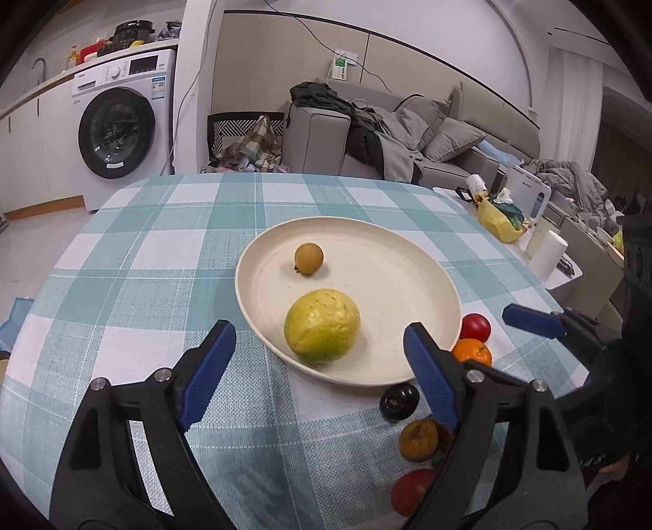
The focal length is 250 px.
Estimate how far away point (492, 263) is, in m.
0.318
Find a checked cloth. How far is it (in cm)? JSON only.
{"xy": [290, 449], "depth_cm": 11.3}
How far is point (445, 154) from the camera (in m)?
1.351
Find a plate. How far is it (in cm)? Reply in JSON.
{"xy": [397, 285], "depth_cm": 24.0}
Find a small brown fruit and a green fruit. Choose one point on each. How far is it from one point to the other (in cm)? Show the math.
Small brown fruit: pixel (309, 256), depth ≈ 22.6 cm
Green fruit: pixel (322, 323), depth ≈ 13.7 cm
Offset in the image plane ≈ 3.8 cm
Depth offset = 22.6 − 13.7 = 8.9 cm
Distance = √(offset in the image plane² + depth offset²) = √(3.8² + 8.9²) = 9.7 cm
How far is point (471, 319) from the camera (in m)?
0.187
